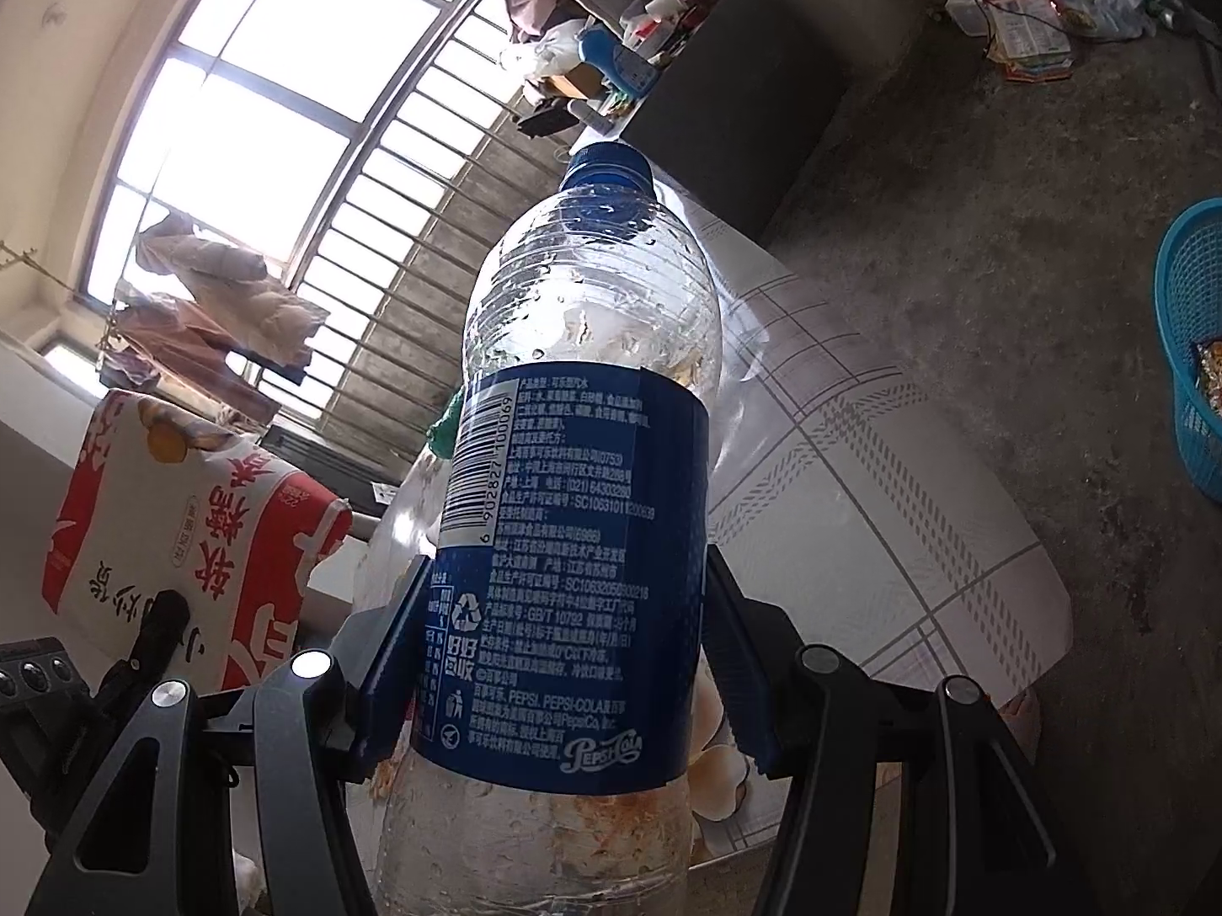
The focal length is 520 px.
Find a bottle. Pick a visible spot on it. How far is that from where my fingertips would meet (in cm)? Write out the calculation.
Where the fingertips would meet: pixel (567, 579), depth ~ 12.9 cm
Bottle: pixel (597, 644), depth ~ 7.7 cm
Ahead = object depth - fingertip depth = 7.7 - 12.9 = -5.2 cm
Right of the fingertips ~ 0.4 cm
Down from the fingertips ~ -0.4 cm
Straight-line distance = sqrt(ahead**2 + right**2 + down**2) = sqrt((-5.2)**2 + 0.4**2 + (-0.4)**2) = 5.2 cm
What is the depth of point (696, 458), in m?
0.097
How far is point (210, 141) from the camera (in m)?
1.839
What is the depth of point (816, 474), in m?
0.174
